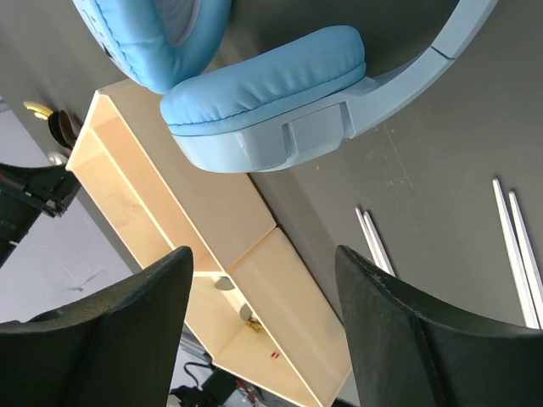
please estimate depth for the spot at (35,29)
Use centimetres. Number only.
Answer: 43.4
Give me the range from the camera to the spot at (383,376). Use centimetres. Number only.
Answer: 8.7
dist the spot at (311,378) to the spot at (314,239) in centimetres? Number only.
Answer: 12.8
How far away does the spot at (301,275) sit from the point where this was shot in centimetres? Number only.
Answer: 31.7
